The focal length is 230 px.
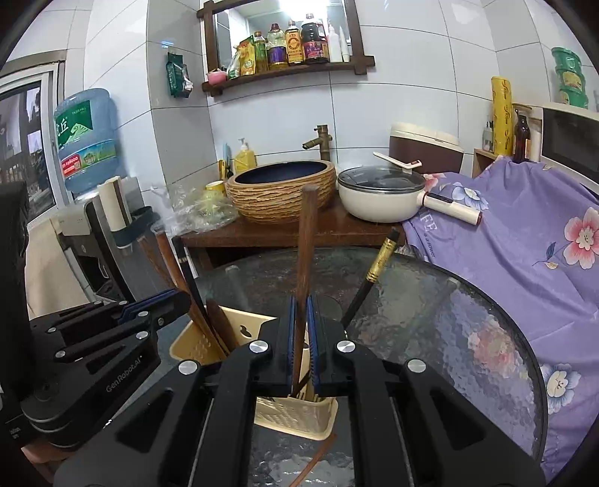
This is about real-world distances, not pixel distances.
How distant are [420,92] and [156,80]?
106.8 cm

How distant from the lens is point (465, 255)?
1.621 feet

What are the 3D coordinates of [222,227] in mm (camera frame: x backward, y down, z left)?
(-774, -50, 267)

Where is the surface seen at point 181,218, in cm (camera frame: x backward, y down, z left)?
(-75.6, -8.4, 42.6)

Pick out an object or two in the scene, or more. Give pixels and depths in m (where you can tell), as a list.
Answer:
- beige utensil holder [240,329]: 0.215 m
- brown wooden utensil handle [304,239]
- black-and-gold chopstick [374,269]
- round glass table [430,307]

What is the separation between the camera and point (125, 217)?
1.971 feet

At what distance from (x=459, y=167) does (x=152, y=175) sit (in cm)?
115.2

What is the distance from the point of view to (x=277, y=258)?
571 millimetres

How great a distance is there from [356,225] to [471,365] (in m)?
0.499

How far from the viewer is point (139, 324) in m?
0.097

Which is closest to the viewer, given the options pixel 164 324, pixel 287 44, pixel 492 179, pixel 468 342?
pixel 164 324

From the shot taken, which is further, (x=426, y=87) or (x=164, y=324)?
(x=426, y=87)

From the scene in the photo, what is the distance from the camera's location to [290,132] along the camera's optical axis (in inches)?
37.35

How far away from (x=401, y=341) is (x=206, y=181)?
0.988 meters

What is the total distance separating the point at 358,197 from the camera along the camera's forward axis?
24.39 inches

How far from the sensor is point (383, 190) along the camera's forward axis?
576 mm

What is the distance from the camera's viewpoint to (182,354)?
17.5 cm

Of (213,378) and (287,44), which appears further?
(287,44)
